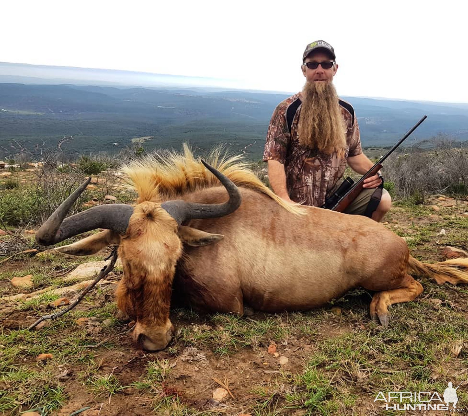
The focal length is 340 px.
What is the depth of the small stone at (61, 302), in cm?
343.6
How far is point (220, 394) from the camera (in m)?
2.295
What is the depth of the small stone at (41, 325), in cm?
302.5
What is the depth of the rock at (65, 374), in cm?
238.1
